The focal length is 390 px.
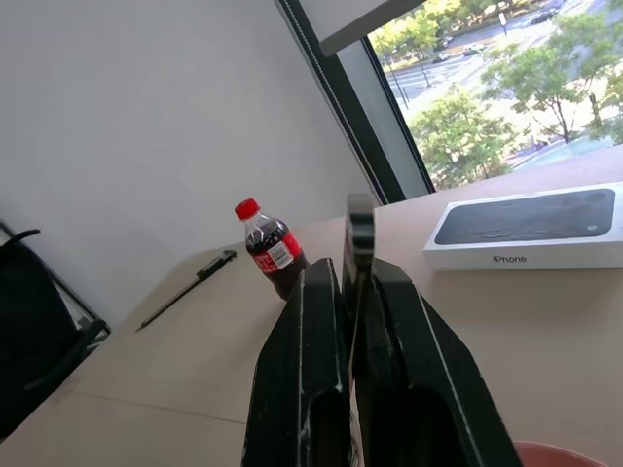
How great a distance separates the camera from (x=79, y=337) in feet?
3.261

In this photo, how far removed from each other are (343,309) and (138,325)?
0.769 meters

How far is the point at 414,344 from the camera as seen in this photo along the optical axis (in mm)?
63

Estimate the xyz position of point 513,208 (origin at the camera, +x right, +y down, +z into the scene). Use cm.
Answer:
(20.8, -2.5, 38.6)

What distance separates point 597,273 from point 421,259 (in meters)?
0.172

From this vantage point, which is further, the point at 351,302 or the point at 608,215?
the point at 608,215

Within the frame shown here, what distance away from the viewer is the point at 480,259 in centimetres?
36.9

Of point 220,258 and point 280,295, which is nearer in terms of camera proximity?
point 280,295

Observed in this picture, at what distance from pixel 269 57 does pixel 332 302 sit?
0.866 meters

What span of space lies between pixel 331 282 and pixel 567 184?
1.415 ft

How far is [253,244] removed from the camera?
1.546 feet

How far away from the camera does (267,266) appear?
47.4 centimetres

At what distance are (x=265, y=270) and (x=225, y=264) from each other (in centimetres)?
30.3

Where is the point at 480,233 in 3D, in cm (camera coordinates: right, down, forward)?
(17.2, -0.1, 38.2)

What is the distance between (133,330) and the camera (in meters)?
0.742

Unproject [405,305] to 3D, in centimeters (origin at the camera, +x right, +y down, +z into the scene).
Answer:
(1.8, 1.3, 7.0)

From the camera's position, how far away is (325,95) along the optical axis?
2.627ft

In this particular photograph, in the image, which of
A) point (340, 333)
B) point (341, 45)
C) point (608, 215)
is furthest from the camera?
point (341, 45)

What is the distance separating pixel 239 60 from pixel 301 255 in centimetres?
56.7

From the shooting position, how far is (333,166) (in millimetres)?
875

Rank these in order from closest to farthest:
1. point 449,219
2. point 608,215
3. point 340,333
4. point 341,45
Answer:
1. point 340,333
2. point 608,215
3. point 449,219
4. point 341,45

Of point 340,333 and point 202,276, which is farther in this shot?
point 202,276

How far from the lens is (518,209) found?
1.250ft
